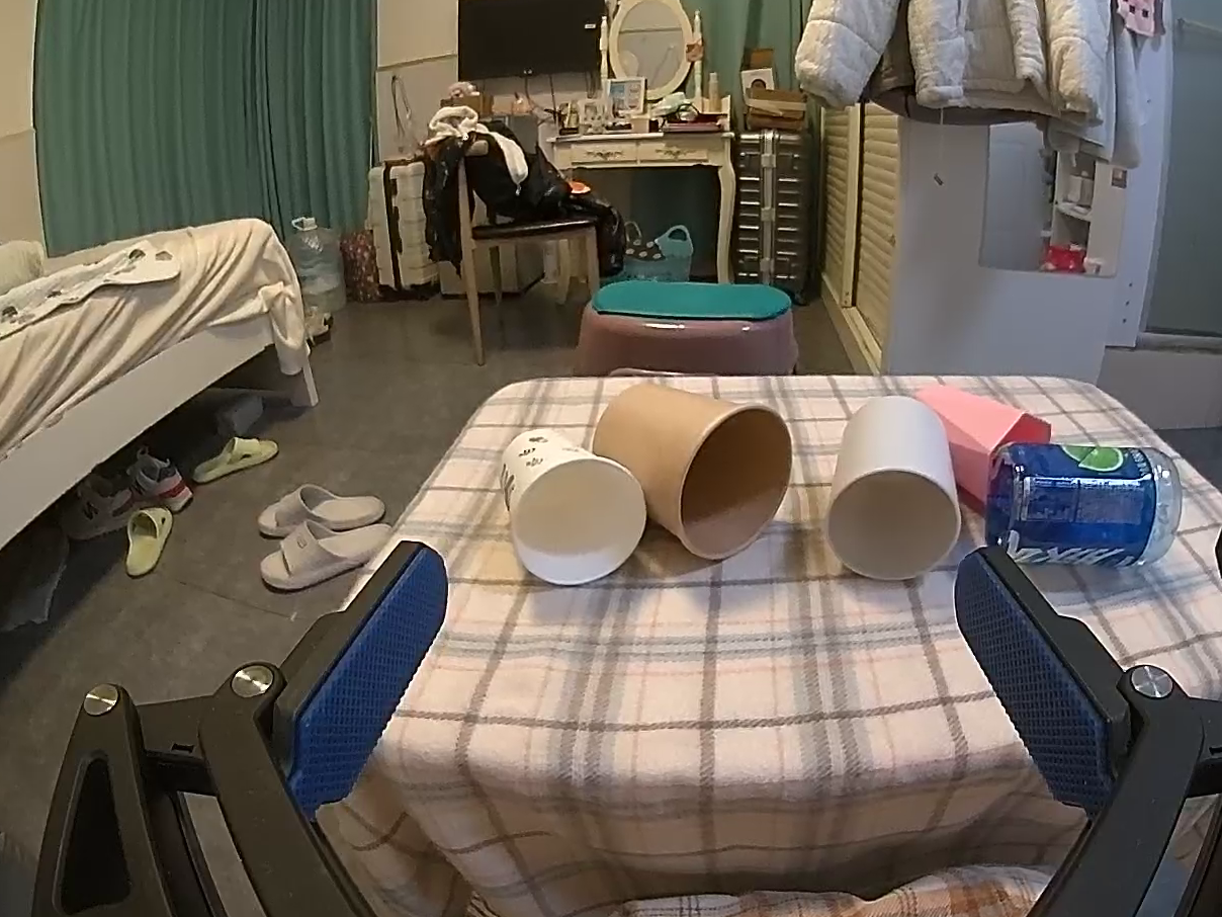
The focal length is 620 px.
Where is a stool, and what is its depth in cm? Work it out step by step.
Position in the image: (688, 328)
Edge pixels: (581, 327), (793, 327)
Size in the image = 793 − 581 = 212 px
Physical size ≈ 31.8 cm
Depth = focal length × physical size / size in the image = 620 × 31.8 / 212 = 93.0 cm
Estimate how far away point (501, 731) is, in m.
0.222
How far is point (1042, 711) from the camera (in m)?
0.071
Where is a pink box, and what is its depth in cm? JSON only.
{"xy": [981, 434], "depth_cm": 35.3}
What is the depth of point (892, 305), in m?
1.374
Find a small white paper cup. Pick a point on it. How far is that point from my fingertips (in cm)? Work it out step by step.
Where the fingertips would meet: at (698, 534), depth ≈ 13.1 cm
Small white paper cup: at (572, 510), depth ≈ 30.6 cm
Ahead = object depth − fingertip depth = 30.6 − 13.1 = 17.5 cm
Right of the fingertips ≈ -6.4 cm
Down from the fingertips ≈ 3.5 cm
Distance = √(ahead² + right² + down²) = √(17.5² + (-6.4)² + 3.5²) = 19.0 cm
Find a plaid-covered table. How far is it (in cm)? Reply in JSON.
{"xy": [723, 692], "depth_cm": 24.8}
